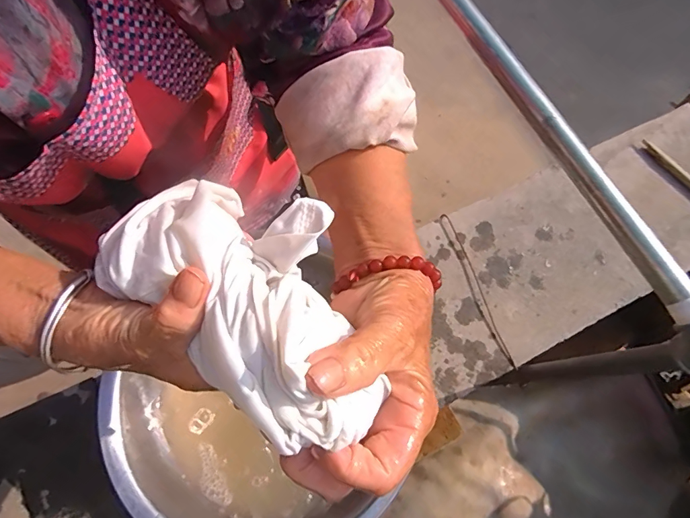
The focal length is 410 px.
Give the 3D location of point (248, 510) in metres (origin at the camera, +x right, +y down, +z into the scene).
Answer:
(-0.111, 0.290, 0.468)

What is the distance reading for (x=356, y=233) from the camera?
0.823ft

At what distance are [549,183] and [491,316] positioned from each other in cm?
25.0

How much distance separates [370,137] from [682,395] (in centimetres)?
126.2

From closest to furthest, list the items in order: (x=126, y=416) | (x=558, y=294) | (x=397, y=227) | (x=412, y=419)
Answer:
1. (x=412, y=419)
2. (x=397, y=227)
3. (x=126, y=416)
4. (x=558, y=294)

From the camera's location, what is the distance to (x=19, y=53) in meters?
0.163

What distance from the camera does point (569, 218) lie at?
65.4cm

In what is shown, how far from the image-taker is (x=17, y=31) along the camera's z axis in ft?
0.520

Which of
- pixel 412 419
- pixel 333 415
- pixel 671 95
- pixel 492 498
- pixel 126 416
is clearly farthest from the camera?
pixel 671 95

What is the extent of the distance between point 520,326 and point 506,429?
37.8 centimetres

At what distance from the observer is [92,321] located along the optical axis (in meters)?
0.209

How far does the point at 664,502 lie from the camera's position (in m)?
0.830

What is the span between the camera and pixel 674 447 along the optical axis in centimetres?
90.1

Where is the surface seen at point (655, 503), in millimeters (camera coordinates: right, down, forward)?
(631, 497, 827)

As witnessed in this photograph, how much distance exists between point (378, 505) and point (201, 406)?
0.240 m

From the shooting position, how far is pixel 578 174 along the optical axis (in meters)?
0.365

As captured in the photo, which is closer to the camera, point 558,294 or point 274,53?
point 274,53

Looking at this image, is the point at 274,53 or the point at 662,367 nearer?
the point at 274,53

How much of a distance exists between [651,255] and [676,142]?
48.4 centimetres

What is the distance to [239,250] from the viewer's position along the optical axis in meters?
0.208

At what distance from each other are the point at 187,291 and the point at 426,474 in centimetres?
82.5

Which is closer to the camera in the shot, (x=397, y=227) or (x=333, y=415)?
(x=333, y=415)

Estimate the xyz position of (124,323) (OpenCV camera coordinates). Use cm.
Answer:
(-11.0, 3.2, 20.3)
